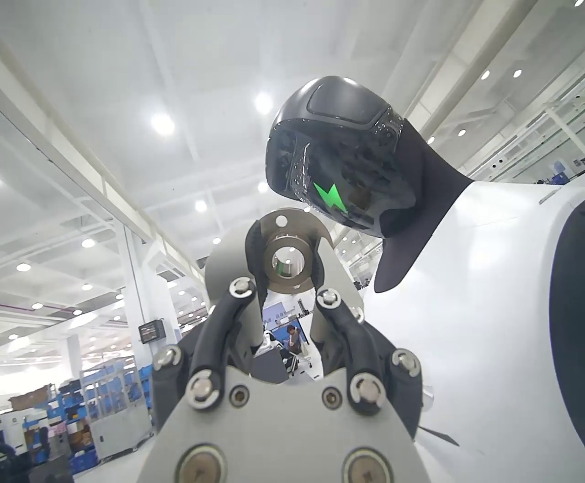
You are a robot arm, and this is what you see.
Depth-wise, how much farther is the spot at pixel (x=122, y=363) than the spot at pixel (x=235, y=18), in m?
Roughly 2.19 m.
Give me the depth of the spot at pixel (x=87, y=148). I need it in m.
Roughly 3.80 m.
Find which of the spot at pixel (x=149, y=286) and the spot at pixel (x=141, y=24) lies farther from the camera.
The spot at pixel (x=149, y=286).
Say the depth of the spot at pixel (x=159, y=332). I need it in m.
Roughly 5.57 m.
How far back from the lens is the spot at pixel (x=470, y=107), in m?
Roughly 4.68 m.
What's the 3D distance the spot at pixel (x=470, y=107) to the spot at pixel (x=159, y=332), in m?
Roughly 9.30 m.
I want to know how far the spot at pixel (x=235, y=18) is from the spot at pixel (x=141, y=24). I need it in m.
Roughly 1.30 m.
